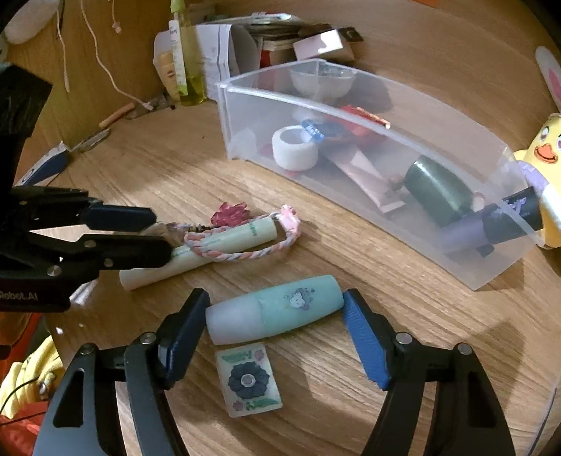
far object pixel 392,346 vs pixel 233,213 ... pixel 233,213
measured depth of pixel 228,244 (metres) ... 0.14
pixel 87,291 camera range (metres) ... 0.12
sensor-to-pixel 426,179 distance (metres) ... 0.11
